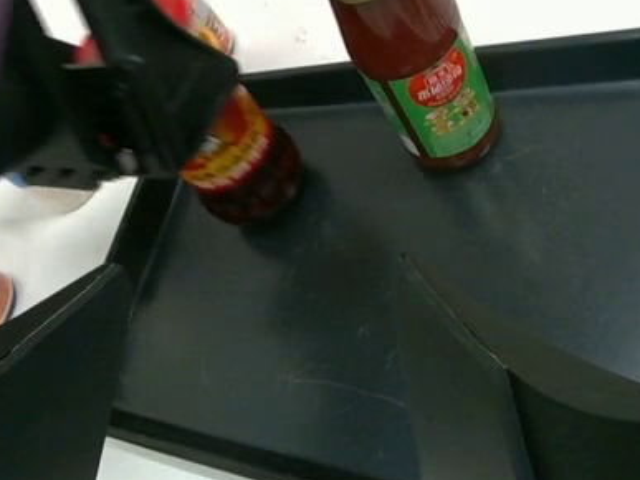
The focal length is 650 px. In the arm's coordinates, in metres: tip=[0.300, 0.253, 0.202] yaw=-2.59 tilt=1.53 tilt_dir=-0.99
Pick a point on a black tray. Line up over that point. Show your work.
Black tray: pixel (606, 227)
Where the gripper would land: (476, 459)
Offset right in the image ≈ 0.079 m
Offset up in the image ≈ 0.091 m
Image right, in the arm's axes = (cos(yaw), sin(yaw)) = (cos(-2.59), sin(-2.59)) = (-0.852, -0.524)
Image up, in the arm's axes = (-sin(yaw), cos(yaw)) = (0.524, -0.852)
Move = offset right × image right + offset up × image up = 0.079 × (-0.852, -0.524) + 0.091 × (0.524, -0.852) = (-0.020, -0.119) m
Target = tip + move = (0.300, 0.253) + (-0.020, -0.119) = (0.280, 0.134) m
Distance to move = √((-0.020)² + (-0.119)²) = 0.121 m
Lined up before moving (within 0.02 m)? 0.121 ≥ 0.02, so no
